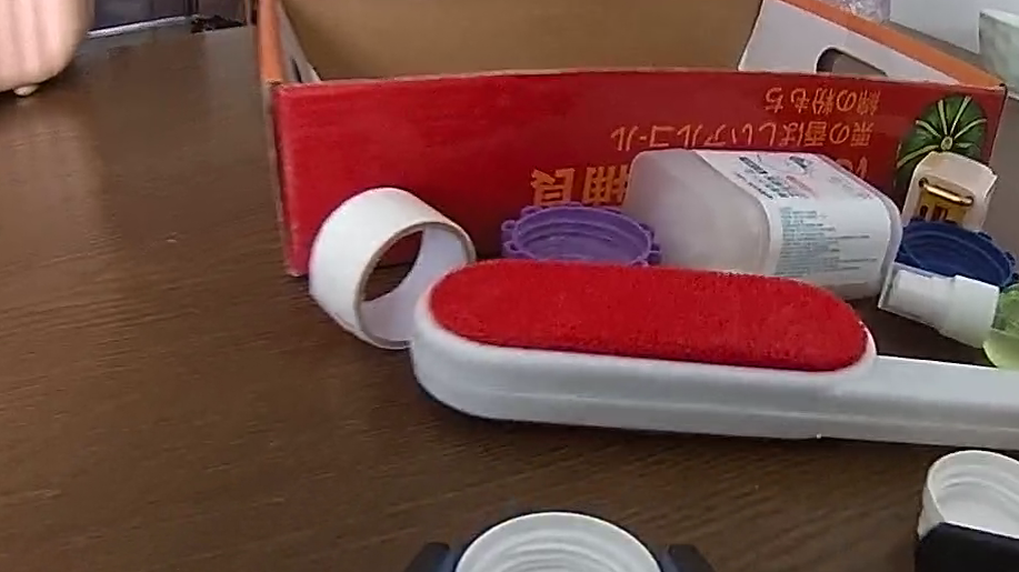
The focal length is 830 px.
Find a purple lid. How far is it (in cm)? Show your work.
Location: (580, 234)
Edges: (501, 228), (653, 237)
Size in the image = √((653 − 501)² + (237 − 228)²) = 152 px
Actual size ≈ 5.1 cm
Distance = focal length × actual size / size in the image = 830 × 5.1 / 152 = 27.8 cm
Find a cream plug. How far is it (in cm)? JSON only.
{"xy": [947, 191], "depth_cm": 30.4}
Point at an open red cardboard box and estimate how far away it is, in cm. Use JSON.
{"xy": [568, 132], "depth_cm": 27.4}
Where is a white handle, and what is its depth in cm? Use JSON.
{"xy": [957, 402], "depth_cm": 21.3}
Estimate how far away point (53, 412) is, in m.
0.21
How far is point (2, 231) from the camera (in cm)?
30.4
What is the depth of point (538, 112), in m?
0.27
